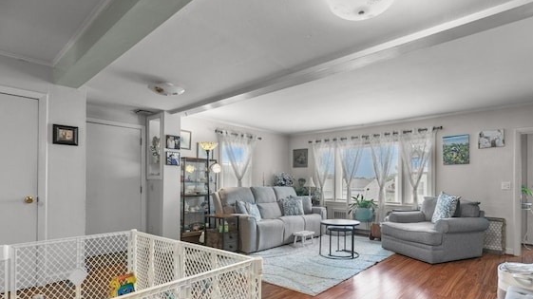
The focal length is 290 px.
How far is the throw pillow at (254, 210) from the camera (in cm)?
480.5
